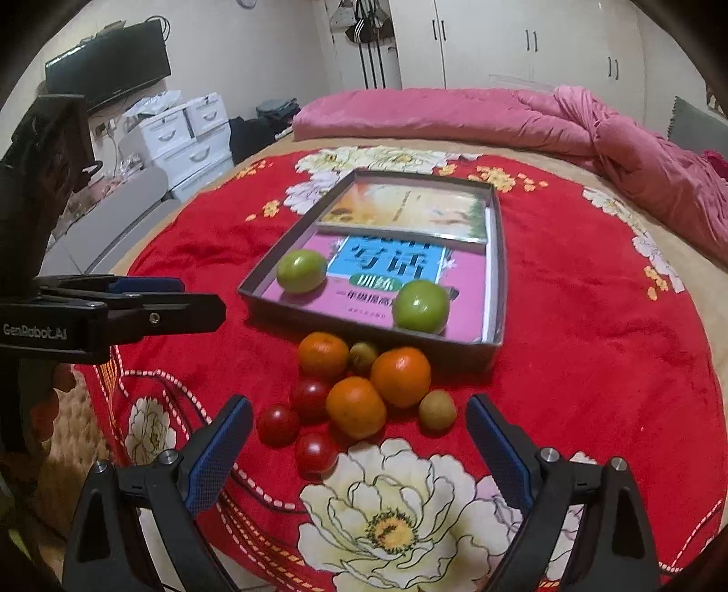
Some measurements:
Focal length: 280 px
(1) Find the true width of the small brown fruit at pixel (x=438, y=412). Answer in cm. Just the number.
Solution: 2.5
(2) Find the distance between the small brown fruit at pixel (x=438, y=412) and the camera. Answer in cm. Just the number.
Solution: 17.0
